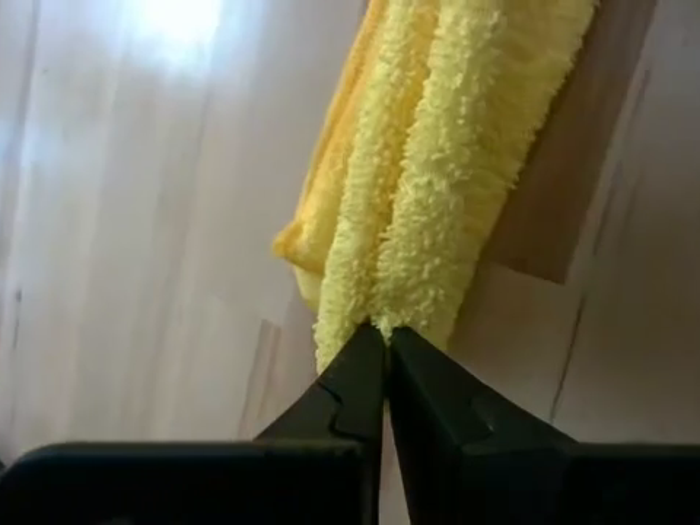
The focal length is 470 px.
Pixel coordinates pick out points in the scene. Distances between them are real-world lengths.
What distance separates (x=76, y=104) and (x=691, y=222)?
11.25 inches

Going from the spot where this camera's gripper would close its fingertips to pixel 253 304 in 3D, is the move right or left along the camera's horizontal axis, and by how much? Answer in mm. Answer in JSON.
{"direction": "left", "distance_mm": 51}

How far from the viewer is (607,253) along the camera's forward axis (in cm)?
13.1

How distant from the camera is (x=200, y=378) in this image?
0.22 m

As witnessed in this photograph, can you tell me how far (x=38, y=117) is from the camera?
27.7 cm

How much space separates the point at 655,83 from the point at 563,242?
0.156ft

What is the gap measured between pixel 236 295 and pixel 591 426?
0.14 meters

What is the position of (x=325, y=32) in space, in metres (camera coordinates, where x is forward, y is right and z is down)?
(0.175, -0.009, -0.085)

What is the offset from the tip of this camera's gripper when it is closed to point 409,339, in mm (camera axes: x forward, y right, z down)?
(-15, 2, -5)

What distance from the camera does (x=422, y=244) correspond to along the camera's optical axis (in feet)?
0.37

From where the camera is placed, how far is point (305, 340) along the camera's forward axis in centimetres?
18.7

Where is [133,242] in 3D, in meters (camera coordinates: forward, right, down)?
(0.238, -0.110, -0.010)

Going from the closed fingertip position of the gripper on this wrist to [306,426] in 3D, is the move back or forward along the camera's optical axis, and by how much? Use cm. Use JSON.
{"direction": "back", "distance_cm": 4.9}

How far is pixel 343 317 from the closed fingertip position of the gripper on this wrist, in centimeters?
1.4

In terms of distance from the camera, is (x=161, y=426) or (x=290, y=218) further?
(x=161, y=426)

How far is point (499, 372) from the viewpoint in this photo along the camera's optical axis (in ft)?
0.48

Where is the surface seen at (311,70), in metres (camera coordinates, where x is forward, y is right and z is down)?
(0.179, -0.015, -0.073)

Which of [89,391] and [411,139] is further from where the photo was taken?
[89,391]

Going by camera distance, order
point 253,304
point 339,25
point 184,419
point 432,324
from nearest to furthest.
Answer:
point 432,324
point 339,25
point 253,304
point 184,419

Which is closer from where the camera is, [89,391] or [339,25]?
[339,25]

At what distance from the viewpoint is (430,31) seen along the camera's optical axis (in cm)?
11.7

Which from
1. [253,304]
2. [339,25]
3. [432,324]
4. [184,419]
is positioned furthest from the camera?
[184,419]

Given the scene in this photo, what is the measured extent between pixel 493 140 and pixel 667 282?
0.06 m

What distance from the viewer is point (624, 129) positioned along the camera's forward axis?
0.13 meters

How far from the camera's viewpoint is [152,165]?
0.748 ft

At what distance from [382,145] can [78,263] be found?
0.723 ft

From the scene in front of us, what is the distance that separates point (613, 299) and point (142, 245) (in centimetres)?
20.6
